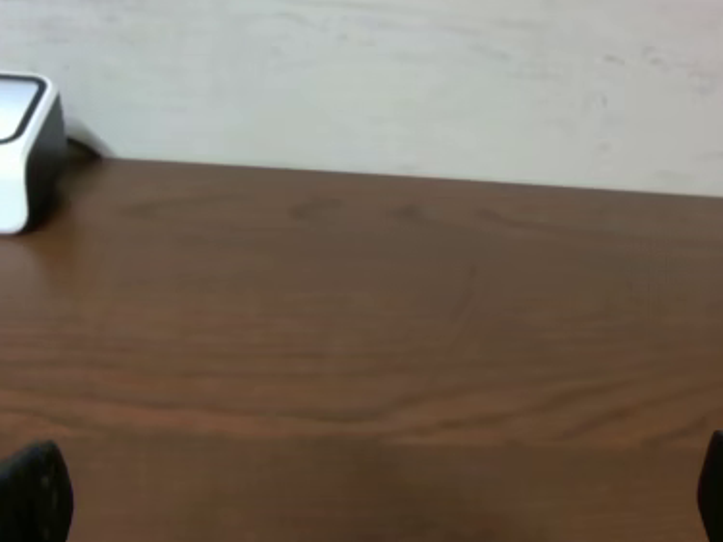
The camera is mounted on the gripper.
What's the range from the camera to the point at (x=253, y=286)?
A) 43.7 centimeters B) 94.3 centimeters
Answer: A)
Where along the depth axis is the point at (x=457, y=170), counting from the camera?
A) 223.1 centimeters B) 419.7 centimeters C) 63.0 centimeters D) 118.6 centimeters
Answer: C)
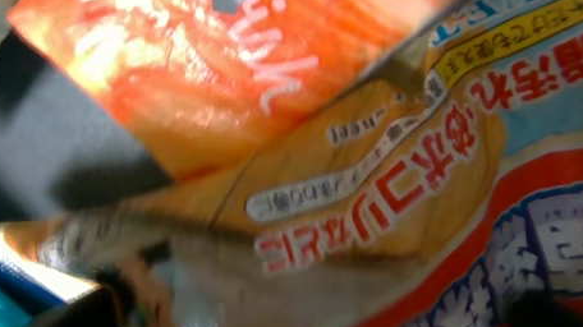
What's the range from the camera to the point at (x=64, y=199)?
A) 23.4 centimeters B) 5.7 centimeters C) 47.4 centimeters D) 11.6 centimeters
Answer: D)
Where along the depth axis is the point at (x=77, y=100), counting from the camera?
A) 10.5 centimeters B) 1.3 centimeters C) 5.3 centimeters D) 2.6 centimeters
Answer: A)
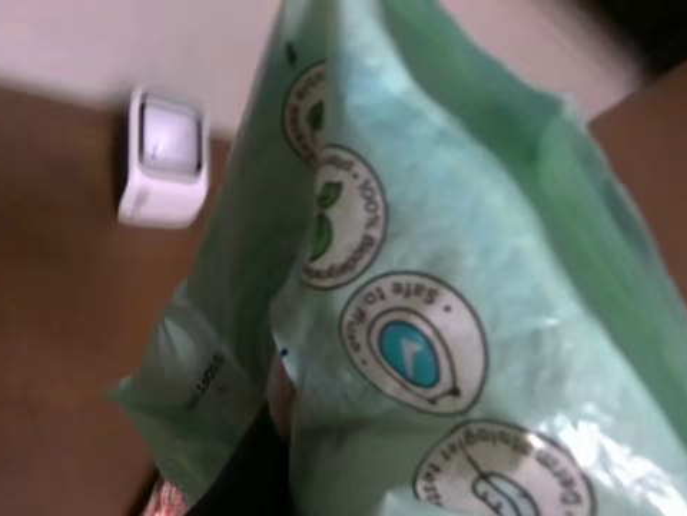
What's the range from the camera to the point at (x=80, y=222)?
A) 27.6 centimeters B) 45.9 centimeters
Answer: B)
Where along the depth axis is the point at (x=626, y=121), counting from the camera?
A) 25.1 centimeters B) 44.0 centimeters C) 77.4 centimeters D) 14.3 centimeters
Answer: C)
